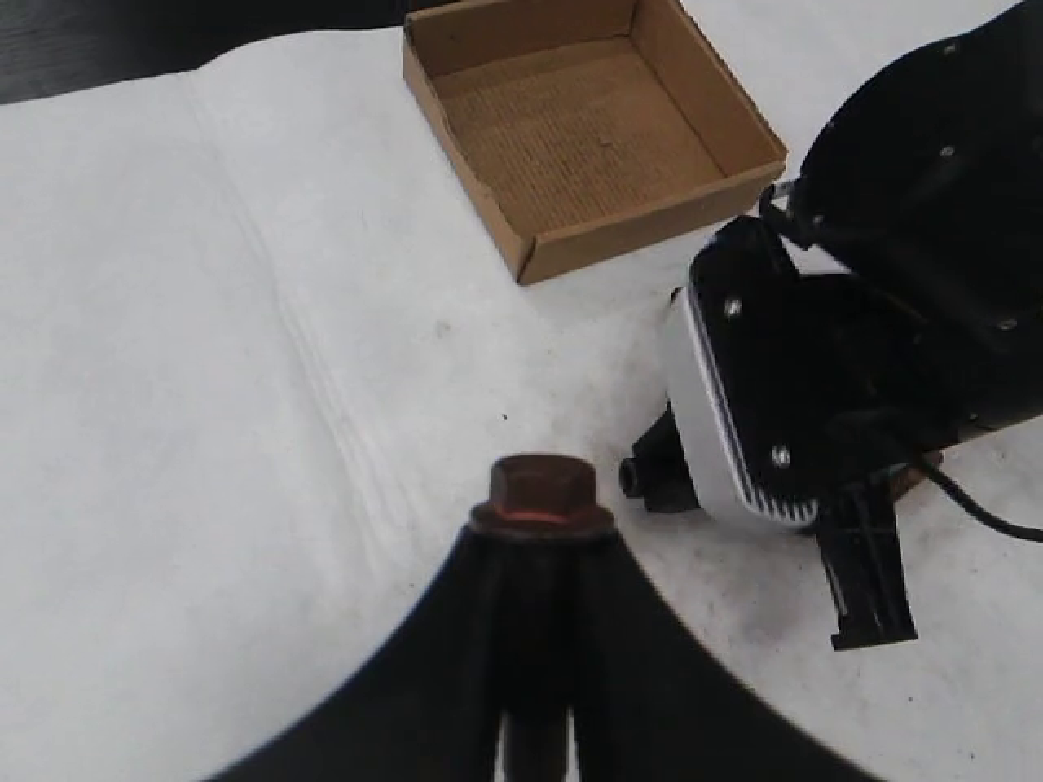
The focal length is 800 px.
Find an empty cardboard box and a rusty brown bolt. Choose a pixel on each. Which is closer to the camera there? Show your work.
Empty cardboard box: at (587, 123), depth ≈ 46.4 cm
Rusty brown bolt: at (530, 494), depth ≈ 10.8 cm
Comparison: 10.8 < 46.4
Answer: rusty brown bolt
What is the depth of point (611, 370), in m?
0.39
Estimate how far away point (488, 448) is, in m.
0.36
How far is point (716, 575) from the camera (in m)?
0.35
